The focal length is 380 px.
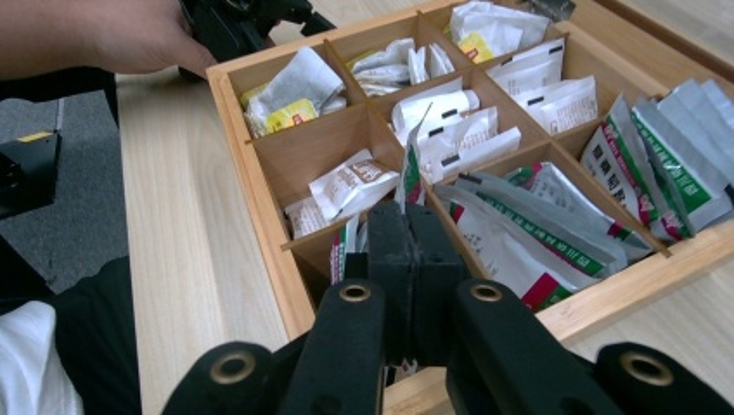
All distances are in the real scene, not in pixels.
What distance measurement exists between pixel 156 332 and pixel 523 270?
20.6 cm

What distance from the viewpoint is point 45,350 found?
0.243m

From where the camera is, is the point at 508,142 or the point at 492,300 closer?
the point at 492,300

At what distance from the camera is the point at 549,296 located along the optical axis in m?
0.154

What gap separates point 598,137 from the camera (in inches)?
7.46

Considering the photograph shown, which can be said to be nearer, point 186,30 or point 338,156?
point 338,156

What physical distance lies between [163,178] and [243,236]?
0.091 m

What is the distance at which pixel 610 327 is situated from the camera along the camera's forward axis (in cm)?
20.6

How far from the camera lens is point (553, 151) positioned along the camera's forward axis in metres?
0.186

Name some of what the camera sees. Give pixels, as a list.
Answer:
- green-and-white tea sachet (411, 168)

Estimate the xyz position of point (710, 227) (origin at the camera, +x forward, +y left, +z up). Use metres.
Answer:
(0.155, -0.143, -0.008)

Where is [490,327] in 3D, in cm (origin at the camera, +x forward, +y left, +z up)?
(6.2, -2.0, -2.0)

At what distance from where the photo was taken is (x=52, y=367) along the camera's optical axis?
24.0 centimetres

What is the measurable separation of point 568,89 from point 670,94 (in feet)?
0.170

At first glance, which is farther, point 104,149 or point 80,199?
point 104,149

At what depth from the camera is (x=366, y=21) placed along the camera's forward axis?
0.263m

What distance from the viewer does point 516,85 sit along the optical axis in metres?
0.237

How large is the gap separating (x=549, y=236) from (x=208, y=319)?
19.2 cm
